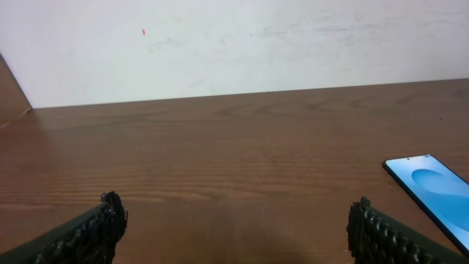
1. How far across, left or right, is the phone near (435,187) from the jaws? Answer in a sentence.
Centering the tool tip on the phone near (435,187) calls for a sideways translation of 25.5 centimetres right.
2. How deep is the phone near (435,187) relative to the fingertips, in the gripper's pointing direction? Answer in a sentence.
To be level with the phone near (435,187), the gripper must still advance 16.9 centimetres.
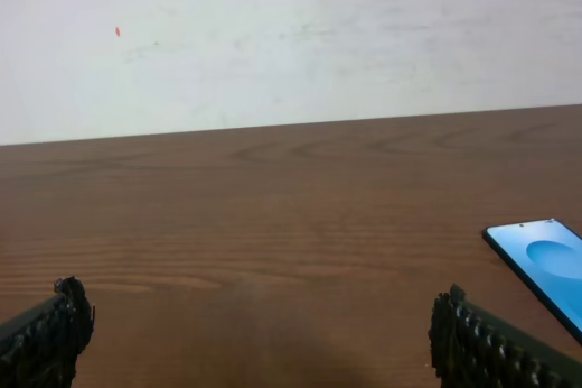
3. How far across, left or right, is the phone near (562,268) from the jaws? Answer in a sentence.
Centering the tool tip on the phone near (562,268) calls for a sideways translation of 25.5 centimetres right.
4. How deep is the phone near (562,268) relative to the fingertips, in the gripper's pointing direction? Answer in a sentence.
To be level with the phone near (562,268), the gripper must still advance 17.2 centimetres.
